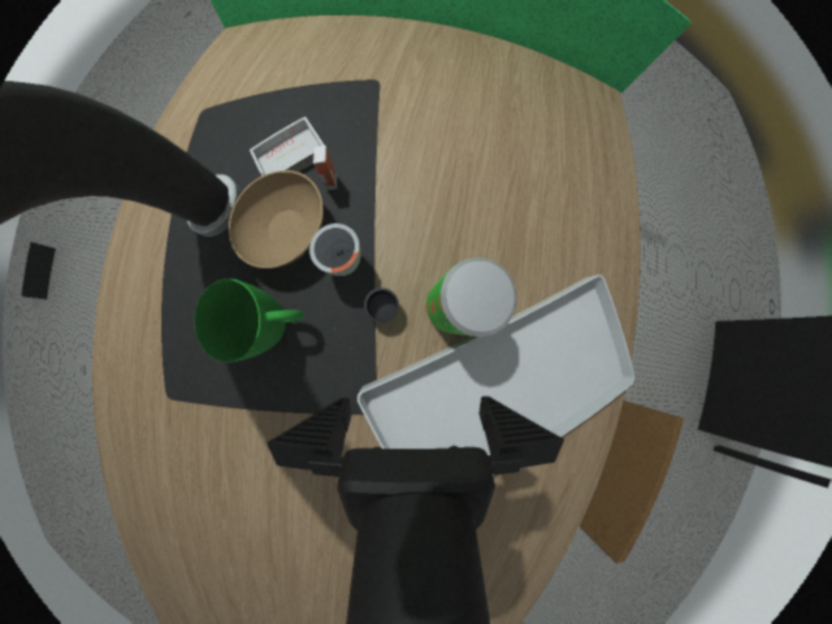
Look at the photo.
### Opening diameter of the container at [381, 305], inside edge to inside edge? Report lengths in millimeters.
33

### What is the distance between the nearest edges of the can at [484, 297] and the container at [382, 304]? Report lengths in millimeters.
32

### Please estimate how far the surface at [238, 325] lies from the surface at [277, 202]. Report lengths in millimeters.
167

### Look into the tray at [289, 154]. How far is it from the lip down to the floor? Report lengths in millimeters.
19

